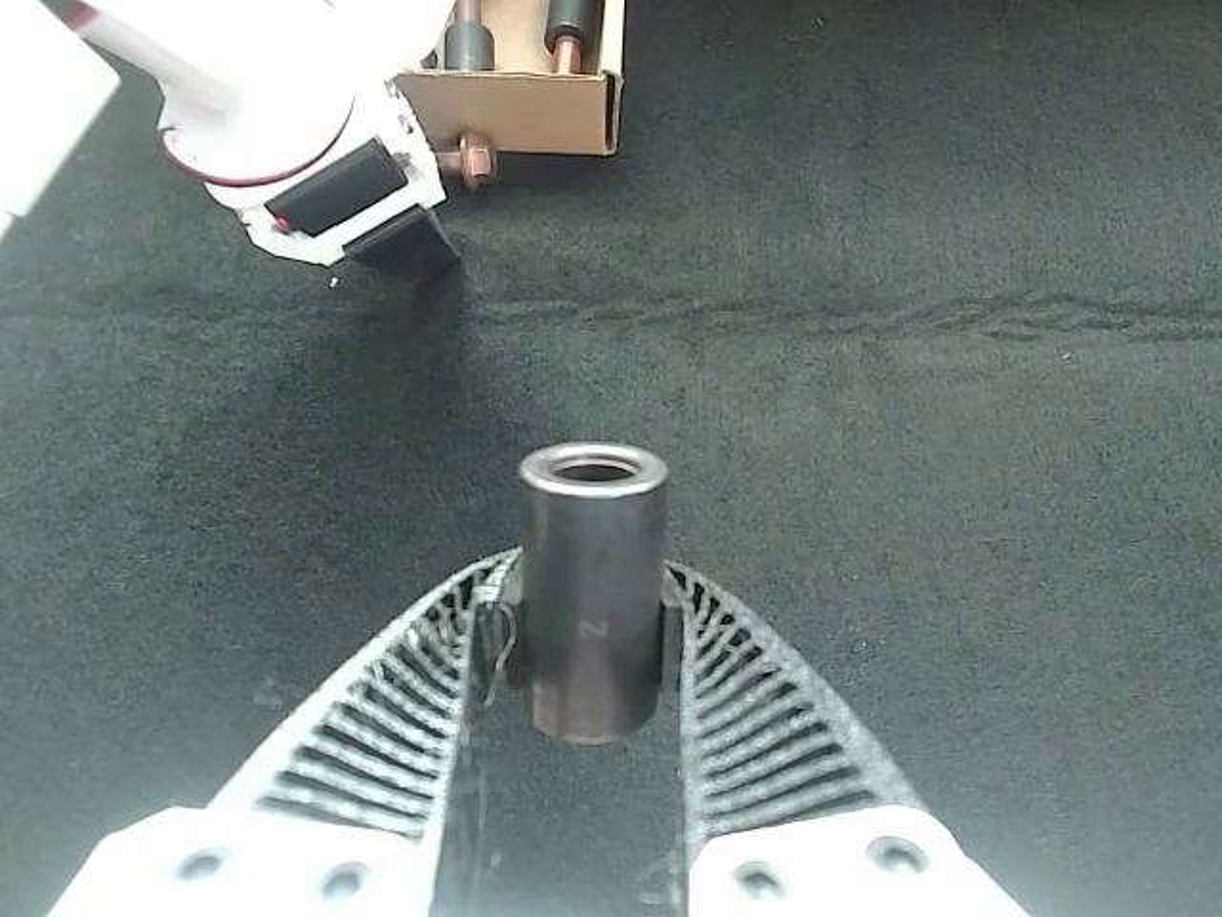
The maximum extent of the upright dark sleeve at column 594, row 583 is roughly 4.2cm.
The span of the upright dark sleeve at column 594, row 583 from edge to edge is 1.9cm.
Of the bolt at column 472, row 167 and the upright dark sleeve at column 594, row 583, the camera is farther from the bolt.
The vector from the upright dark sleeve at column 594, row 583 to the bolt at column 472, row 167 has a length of 21.9cm.
